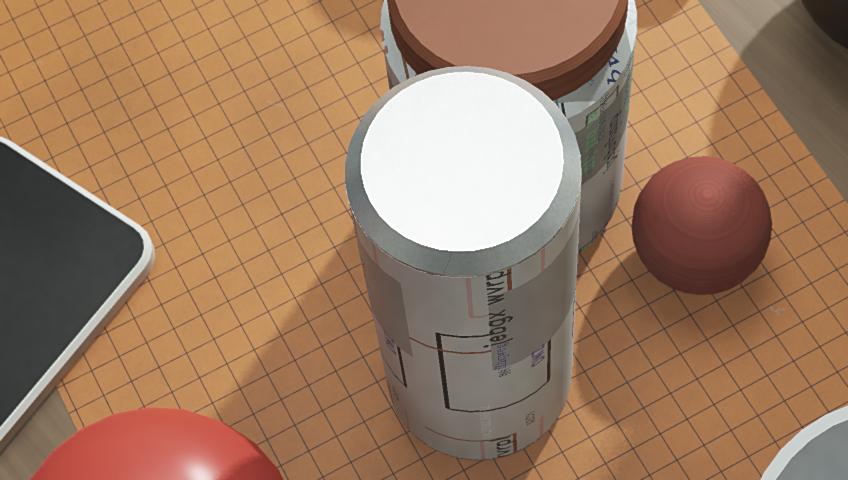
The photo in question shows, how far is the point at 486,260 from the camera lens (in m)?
0.385

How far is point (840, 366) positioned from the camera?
51.0 centimetres

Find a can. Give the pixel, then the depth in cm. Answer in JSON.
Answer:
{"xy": [469, 255], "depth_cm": 38.5}

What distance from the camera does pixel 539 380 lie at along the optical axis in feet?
1.508

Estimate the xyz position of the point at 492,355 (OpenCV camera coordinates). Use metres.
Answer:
(0.017, 0.028, 0.430)

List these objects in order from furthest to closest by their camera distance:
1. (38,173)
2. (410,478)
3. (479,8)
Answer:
(38,173)
(410,478)
(479,8)

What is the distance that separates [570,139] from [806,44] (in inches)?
7.31

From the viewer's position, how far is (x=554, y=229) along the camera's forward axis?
0.389 meters

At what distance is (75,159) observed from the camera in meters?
0.554

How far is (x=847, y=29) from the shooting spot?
0.521 metres

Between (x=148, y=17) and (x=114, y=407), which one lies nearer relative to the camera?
(x=114, y=407)

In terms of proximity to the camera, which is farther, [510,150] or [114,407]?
[114,407]

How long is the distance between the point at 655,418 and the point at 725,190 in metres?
0.068

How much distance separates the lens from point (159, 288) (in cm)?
53.3

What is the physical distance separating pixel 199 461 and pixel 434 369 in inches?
2.46

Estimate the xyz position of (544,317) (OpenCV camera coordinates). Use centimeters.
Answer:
(2.9, 1.9, 42.5)

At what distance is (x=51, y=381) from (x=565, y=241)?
0.611ft

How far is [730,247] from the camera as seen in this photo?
0.491m
